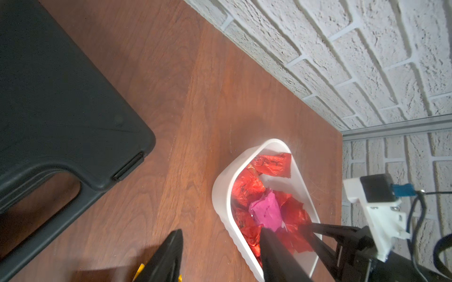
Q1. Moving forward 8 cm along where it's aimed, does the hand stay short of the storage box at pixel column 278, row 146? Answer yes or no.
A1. Yes

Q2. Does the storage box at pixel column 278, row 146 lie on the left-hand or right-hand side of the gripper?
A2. Right

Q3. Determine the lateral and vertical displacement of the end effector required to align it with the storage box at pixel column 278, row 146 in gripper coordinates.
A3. 10.0 cm to the right / 4.2 cm down

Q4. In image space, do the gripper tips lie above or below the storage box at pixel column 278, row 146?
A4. Below

